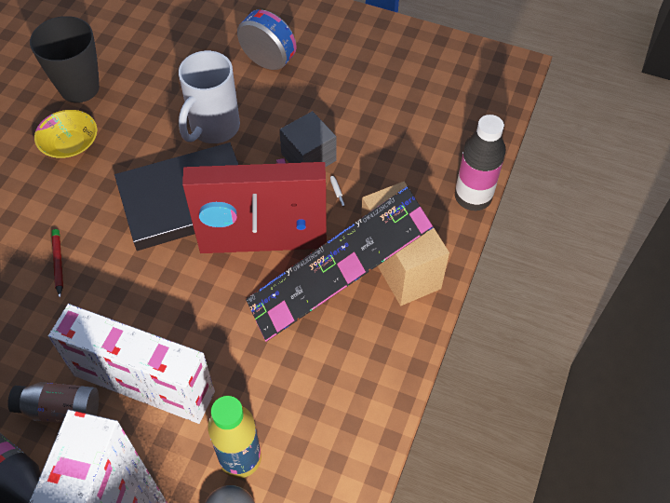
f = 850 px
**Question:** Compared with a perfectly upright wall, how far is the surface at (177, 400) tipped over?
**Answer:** 0°

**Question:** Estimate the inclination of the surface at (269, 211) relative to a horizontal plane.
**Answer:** 90°

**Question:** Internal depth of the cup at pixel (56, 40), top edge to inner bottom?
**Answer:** 4 inches

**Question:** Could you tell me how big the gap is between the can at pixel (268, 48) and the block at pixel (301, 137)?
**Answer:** 5 inches

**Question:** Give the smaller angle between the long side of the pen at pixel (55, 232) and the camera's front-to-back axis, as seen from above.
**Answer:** 13°

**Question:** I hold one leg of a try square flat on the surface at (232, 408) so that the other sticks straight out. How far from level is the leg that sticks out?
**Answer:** 90°

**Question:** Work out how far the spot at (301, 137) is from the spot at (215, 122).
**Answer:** 5 inches

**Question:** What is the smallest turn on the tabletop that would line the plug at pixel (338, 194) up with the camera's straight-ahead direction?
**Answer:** 18°

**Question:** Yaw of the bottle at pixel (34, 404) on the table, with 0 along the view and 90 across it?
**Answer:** 85°

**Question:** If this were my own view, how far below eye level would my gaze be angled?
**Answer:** 59°

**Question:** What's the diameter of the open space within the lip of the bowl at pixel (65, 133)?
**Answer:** 3 inches

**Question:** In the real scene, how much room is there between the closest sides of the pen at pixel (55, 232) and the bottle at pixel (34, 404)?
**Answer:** 5 inches

